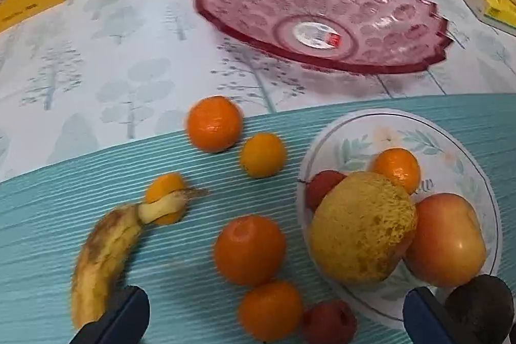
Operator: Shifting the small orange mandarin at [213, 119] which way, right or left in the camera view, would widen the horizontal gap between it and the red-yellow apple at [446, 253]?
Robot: left
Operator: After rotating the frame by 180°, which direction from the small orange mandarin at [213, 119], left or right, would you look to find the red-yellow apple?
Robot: left
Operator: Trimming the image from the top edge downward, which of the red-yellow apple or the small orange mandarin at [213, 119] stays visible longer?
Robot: the red-yellow apple
